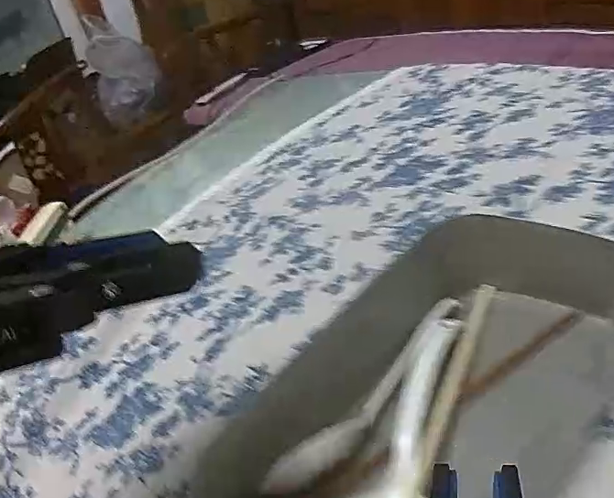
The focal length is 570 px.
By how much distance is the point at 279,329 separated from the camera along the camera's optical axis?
0.379 m

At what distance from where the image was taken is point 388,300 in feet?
0.958

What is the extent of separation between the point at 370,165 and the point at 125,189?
46.2 centimetres

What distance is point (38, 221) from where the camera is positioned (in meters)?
0.669

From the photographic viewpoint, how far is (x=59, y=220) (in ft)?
2.260

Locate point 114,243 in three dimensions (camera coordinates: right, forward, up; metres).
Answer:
(-0.080, 0.223, 0.004)

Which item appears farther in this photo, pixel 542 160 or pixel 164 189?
pixel 164 189

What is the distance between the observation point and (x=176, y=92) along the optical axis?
183.9 centimetres

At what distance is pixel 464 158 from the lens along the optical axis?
1.583 feet

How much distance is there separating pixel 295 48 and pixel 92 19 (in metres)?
0.878

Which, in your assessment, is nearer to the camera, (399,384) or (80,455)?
(399,384)

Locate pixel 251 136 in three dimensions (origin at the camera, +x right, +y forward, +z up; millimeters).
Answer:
(-82, 781, 156)

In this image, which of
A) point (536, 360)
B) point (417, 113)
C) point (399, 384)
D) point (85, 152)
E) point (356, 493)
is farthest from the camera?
point (85, 152)

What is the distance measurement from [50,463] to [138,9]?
2029 millimetres

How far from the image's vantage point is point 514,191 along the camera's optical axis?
0.403 metres

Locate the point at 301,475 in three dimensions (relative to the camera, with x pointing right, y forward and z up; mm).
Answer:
(-6, 245, -102)

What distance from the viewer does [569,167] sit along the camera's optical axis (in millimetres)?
409

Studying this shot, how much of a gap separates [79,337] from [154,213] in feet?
0.744

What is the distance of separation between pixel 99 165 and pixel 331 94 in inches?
43.46

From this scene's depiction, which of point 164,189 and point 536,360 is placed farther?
point 164,189

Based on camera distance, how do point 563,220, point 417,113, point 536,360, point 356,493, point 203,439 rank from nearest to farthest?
point 356,493, point 536,360, point 203,439, point 563,220, point 417,113

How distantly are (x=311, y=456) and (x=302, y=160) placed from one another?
421 mm

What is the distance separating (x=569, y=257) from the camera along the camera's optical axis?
264mm
